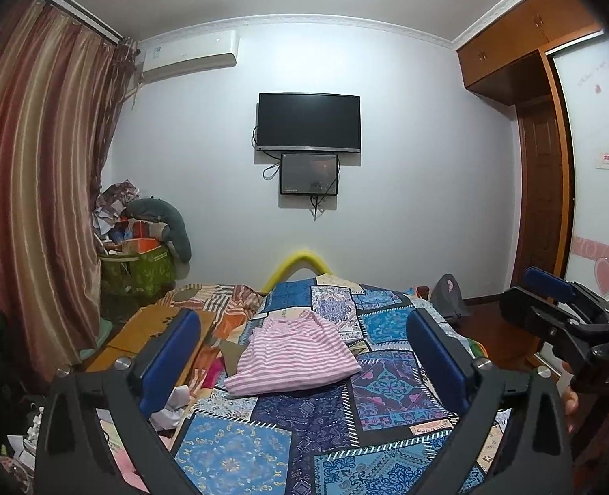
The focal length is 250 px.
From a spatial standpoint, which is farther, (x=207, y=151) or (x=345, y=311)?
(x=207, y=151)

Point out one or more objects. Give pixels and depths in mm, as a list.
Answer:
- wall-mounted television [308,121]: 1593 mm

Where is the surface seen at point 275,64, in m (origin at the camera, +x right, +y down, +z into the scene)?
(-0.225, -1.413, 1.546)

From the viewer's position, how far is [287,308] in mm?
940

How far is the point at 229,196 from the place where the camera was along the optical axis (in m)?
1.75

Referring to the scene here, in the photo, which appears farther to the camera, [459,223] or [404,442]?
[459,223]

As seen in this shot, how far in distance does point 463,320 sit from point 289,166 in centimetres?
175.1

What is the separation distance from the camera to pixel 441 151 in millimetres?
1721

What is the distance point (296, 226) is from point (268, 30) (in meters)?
1.69

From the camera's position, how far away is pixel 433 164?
174.4cm

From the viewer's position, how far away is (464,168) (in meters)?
1.75

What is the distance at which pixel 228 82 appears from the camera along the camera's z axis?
1566mm

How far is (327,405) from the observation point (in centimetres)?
45.9

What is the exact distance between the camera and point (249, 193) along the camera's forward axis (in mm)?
1751

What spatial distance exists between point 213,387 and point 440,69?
265.5 centimetres

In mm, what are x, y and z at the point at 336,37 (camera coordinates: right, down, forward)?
(272, -1726, 1502)

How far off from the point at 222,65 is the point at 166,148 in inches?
31.87

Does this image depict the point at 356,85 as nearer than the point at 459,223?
Yes
